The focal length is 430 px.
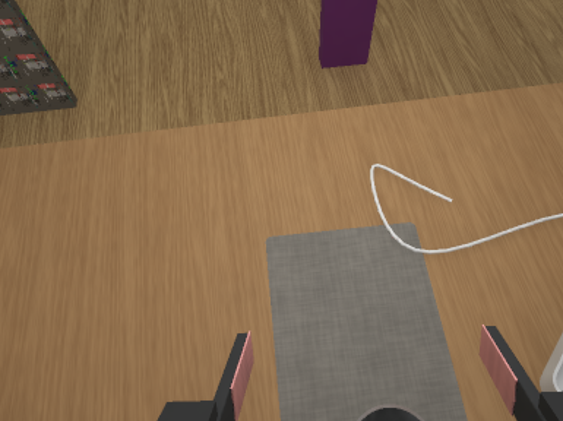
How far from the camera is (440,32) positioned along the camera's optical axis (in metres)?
1.883

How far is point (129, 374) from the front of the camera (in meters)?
0.486

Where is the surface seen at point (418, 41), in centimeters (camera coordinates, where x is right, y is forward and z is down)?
(60.9, 185.7, -74.0)

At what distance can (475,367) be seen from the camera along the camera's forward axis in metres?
0.466

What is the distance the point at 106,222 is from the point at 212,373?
0.245m

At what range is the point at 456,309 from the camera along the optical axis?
19.73 inches

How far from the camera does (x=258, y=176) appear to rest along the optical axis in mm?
612

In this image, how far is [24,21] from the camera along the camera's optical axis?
56.09 inches

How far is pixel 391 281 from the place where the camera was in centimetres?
52.3

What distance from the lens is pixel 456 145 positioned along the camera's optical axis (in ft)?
2.055

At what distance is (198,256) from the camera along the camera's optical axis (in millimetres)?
554

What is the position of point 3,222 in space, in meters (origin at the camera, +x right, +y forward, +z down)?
(-0.350, 0.591, 0.017)

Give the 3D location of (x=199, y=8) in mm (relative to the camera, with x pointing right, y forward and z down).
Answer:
(-351, 1999, -897)

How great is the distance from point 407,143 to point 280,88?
3.897ft
